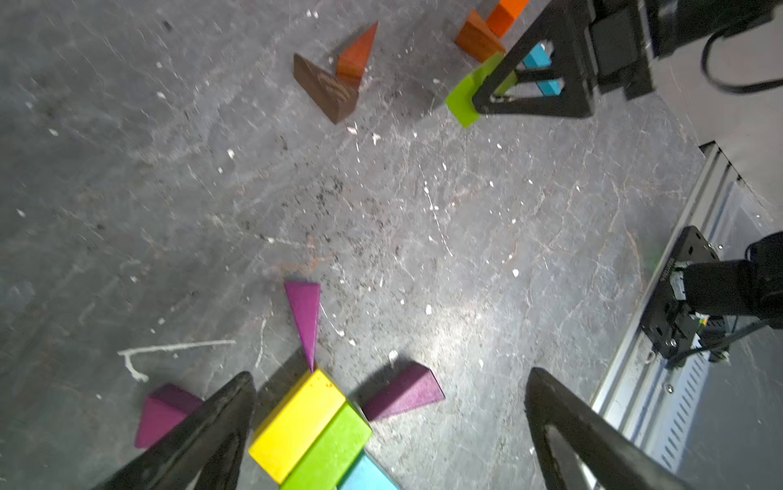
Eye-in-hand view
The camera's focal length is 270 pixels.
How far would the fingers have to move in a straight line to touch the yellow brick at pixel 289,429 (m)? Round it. The yellow brick at pixel 289,429 is 0.13m away.
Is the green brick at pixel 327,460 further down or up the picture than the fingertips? The green brick at pixel 327,460 is further down in the picture.
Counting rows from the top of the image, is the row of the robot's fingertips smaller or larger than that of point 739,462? The row number is smaller for the robot's fingertips.
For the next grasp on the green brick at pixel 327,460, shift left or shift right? That's left.
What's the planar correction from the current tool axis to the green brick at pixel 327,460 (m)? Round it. It's 0.04m to the left and 0.12m down.
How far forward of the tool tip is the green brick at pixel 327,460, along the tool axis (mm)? Still 37mm.
